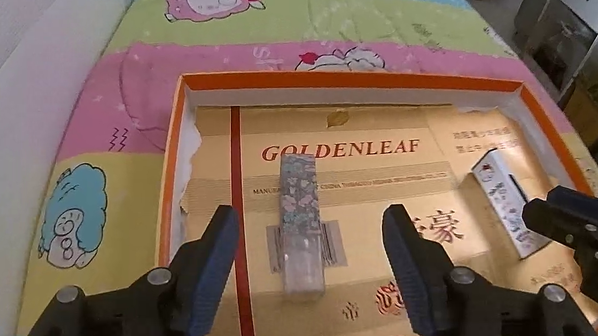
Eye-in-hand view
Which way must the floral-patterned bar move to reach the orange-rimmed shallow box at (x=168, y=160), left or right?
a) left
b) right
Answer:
a) left
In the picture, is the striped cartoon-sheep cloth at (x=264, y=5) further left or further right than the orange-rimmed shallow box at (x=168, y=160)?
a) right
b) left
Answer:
a) right
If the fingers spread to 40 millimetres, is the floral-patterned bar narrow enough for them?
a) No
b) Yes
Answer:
b) Yes
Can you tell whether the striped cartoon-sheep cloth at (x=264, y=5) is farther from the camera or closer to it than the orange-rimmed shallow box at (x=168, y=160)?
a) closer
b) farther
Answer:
b) farther
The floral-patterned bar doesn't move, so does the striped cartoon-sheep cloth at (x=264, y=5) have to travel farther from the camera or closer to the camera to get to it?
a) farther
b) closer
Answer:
b) closer
